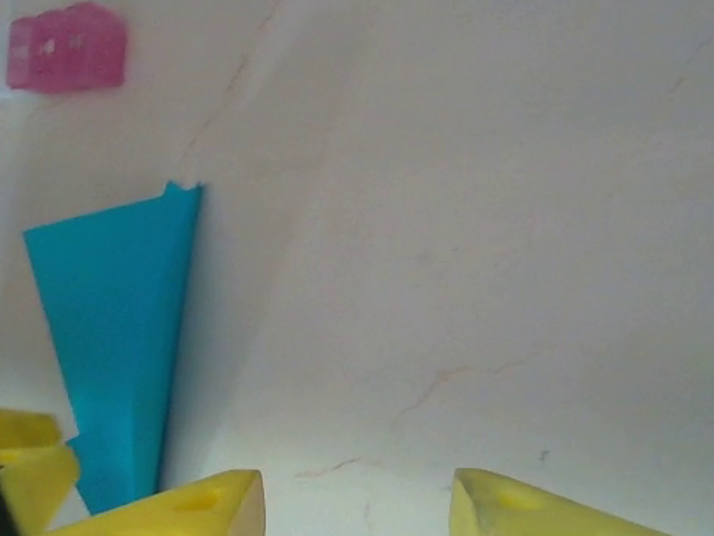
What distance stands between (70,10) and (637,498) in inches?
13.48

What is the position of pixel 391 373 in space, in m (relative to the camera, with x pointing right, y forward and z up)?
(0.013, 0.227, -0.039)

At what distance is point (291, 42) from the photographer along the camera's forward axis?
0.260 metres

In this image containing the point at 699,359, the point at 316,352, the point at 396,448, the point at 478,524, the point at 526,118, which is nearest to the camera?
the point at 478,524

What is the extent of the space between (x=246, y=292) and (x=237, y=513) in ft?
0.656

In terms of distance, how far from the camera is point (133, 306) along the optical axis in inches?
11.04

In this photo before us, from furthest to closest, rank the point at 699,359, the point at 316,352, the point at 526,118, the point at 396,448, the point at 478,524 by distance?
the point at 316,352 → the point at 396,448 → the point at 526,118 → the point at 699,359 → the point at 478,524

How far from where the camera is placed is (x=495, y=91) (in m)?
0.208

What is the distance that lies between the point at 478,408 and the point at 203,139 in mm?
179

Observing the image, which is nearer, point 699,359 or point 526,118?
point 699,359

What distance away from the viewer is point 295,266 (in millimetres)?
255

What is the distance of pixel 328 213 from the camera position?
0.809 feet

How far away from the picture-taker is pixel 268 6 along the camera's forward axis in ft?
0.879

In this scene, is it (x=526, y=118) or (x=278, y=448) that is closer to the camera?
(x=526, y=118)

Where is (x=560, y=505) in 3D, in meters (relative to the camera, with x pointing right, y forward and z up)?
(0.026, 0.077, -0.031)

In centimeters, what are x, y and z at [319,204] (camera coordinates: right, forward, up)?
(-1.6, 24.9, 2.6)

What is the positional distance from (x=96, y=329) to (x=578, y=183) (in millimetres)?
219

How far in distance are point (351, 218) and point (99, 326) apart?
0.439 ft

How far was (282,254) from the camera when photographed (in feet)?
0.853

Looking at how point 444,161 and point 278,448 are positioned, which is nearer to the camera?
point 444,161

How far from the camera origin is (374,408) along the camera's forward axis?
0.757 ft

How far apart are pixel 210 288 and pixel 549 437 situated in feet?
0.543

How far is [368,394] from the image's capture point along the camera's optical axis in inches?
9.17
